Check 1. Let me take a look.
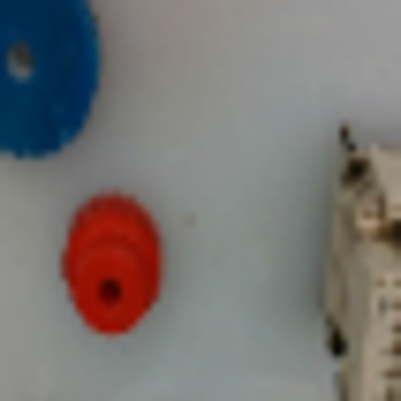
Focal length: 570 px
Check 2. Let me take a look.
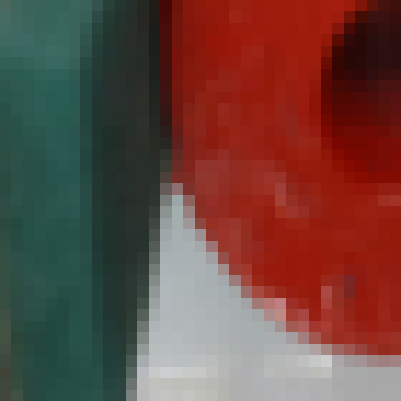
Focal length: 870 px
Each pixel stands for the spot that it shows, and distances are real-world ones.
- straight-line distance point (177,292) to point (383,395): 8.7 cm
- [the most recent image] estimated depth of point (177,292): 31.4 cm
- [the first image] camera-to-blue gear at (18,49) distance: 24.1 cm
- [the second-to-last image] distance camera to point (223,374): 30.6 cm
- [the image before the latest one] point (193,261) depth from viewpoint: 29.1 cm
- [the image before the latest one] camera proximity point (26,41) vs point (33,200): point (26,41)
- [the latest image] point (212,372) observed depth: 32.6 cm
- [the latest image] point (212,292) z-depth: 31.3 cm
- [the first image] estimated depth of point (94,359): 30.4 cm
